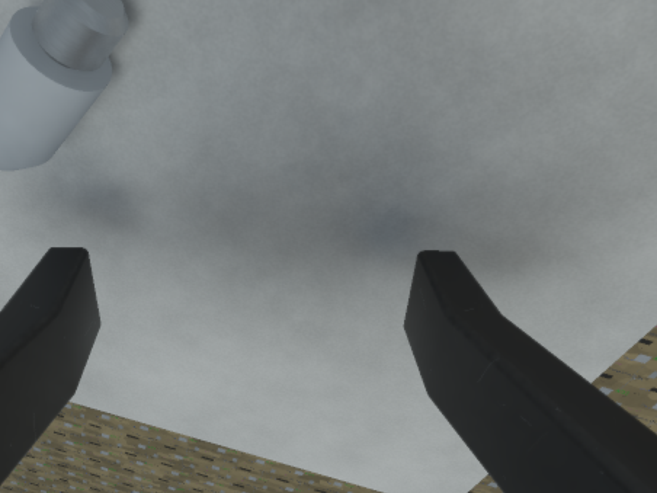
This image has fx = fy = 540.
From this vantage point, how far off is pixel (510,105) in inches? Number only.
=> 4.3
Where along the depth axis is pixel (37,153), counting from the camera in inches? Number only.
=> 4.2
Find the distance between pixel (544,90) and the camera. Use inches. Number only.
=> 4.2
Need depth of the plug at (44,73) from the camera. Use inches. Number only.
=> 3.5
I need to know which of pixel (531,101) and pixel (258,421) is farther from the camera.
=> pixel (258,421)
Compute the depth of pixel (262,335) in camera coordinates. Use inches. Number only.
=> 6.5
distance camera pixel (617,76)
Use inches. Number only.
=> 4.1
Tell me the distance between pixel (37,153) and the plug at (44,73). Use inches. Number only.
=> 0.9
